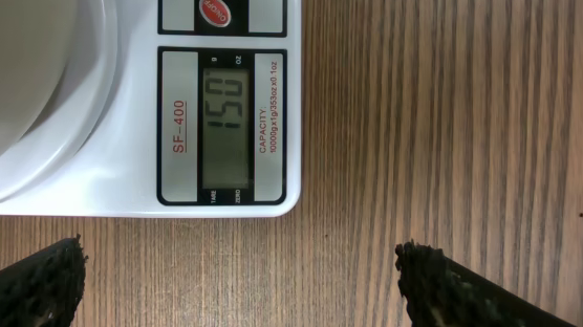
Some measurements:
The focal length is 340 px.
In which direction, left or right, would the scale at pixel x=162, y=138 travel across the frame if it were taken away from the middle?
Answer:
Left.
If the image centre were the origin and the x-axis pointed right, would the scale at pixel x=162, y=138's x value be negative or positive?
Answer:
Negative.
